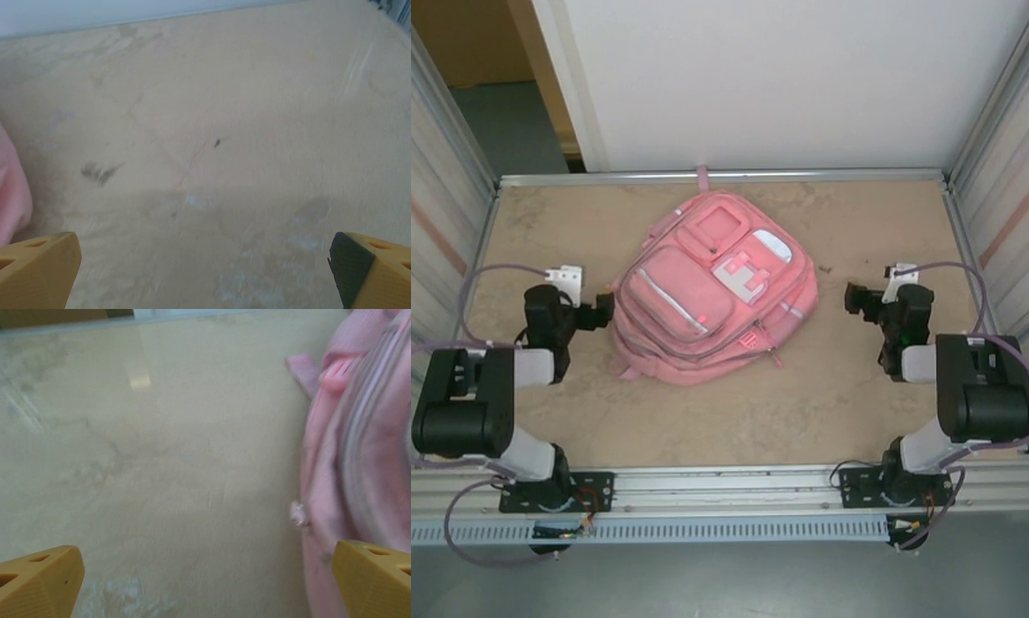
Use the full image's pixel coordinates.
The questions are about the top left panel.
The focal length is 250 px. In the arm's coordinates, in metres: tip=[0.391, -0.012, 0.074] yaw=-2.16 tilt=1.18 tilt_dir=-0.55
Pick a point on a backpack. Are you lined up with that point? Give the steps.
Backpack: pixel (13, 194)
Where the gripper would land if it went straight down: (220, 289)
Error right in the image ≈ -0.139 m
Error up in the image ≈ 0.057 m
Image right, in the arm's axes = (cos(yaw), sin(yaw)) = (cos(-2.16), sin(-2.16)) = (-0.556, -0.831)
Image up, in the arm's axes = (-sin(yaw), cos(yaw)) = (0.831, -0.556)
Move = error right · image right + error up · image up = -0.139 · (-0.556, -0.831) + 0.057 · (0.831, -0.556) = (0.125, 0.084) m
Goal = tip + move = (0.391, -0.012) + (0.125, 0.084) = (0.516, 0.072) m
Distance to move = √(0.125² + 0.084²) = 0.151 m
Lined up (within 0.02 m)? 0.151 ≥ 0.02, so no
